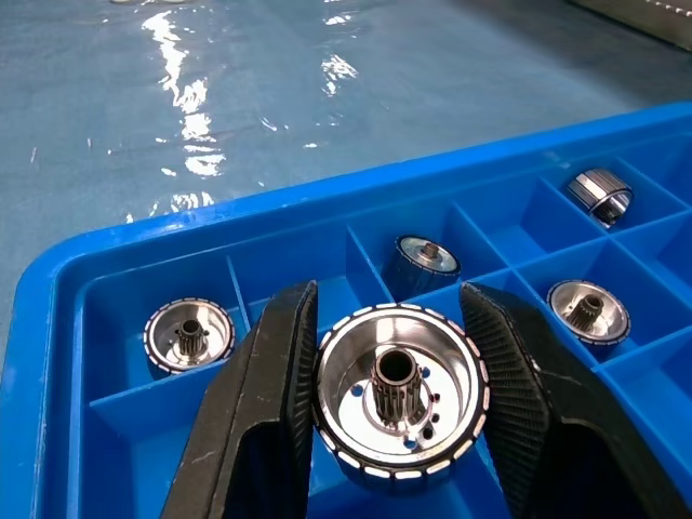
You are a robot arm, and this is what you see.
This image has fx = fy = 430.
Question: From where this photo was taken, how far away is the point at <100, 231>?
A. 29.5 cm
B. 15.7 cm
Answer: B

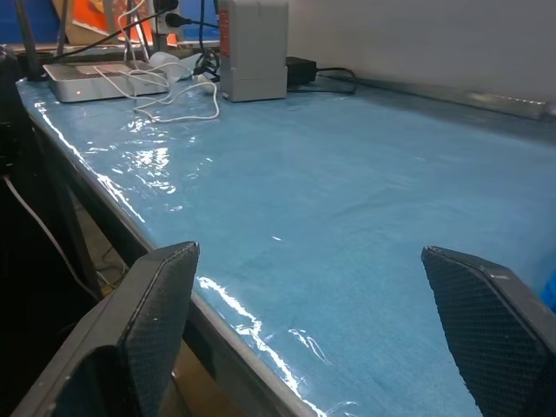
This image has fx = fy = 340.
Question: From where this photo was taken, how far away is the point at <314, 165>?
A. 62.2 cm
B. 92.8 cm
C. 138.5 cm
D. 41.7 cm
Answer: D

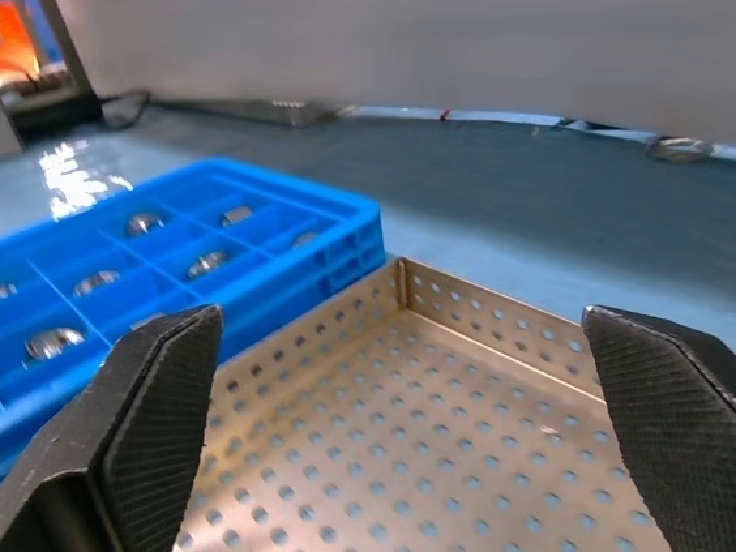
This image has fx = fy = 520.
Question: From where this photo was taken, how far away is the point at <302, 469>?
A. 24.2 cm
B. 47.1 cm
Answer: A

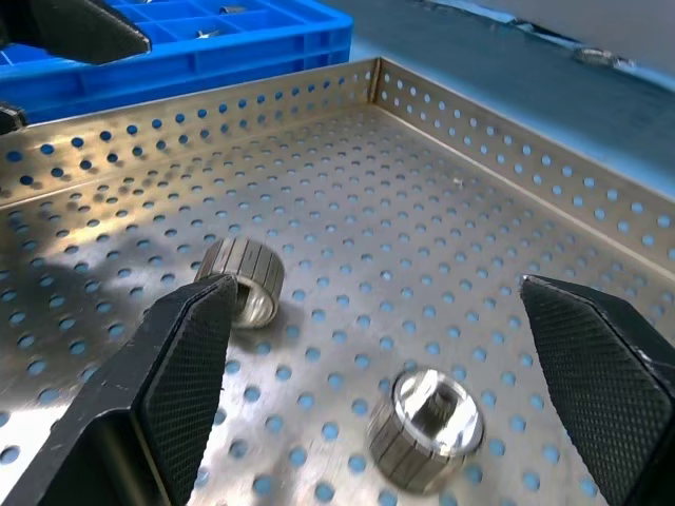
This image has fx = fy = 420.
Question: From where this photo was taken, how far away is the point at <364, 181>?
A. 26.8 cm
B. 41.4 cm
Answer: A

